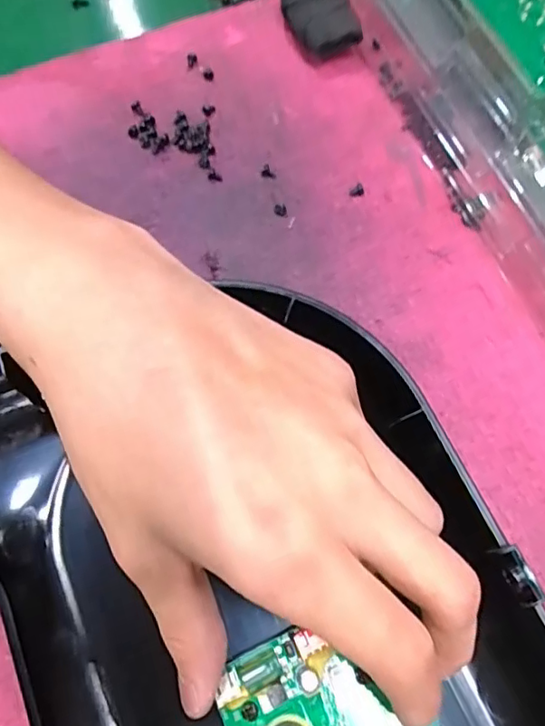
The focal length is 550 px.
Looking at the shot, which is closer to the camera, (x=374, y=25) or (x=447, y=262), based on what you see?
(x=447, y=262)

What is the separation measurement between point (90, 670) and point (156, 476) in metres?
0.092

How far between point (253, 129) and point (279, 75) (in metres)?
0.035

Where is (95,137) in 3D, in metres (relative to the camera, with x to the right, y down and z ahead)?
(-0.082, -0.104, 0.250)

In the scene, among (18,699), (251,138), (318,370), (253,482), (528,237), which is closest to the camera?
(253,482)

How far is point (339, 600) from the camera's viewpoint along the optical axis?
0.434ft

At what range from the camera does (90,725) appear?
0.178 metres

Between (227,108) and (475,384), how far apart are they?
17.3 centimetres

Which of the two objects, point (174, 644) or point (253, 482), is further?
point (174, 644)

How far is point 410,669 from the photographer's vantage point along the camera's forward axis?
0.454 ft

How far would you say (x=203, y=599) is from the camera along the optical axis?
0.161 meters

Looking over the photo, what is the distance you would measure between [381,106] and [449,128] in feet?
0.128

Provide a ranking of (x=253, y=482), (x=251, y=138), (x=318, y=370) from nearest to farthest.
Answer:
(x=253, y=482) → (x=318, y=370) → (x=251, y=138)

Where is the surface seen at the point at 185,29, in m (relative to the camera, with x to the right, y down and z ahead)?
(-0.044, -0.169, 0.271)

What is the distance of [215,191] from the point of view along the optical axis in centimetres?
25.0

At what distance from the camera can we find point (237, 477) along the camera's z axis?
0.430ft

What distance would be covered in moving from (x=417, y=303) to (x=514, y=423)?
2.40 inches

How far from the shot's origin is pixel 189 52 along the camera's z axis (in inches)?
10.53

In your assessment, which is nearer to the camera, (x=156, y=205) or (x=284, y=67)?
(x=156, y=205)

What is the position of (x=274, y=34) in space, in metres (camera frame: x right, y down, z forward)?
(0.001, -0.170, 0.278)

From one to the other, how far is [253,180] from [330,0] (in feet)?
0.322

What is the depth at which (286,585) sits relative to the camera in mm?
129

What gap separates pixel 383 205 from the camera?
0.818 ft
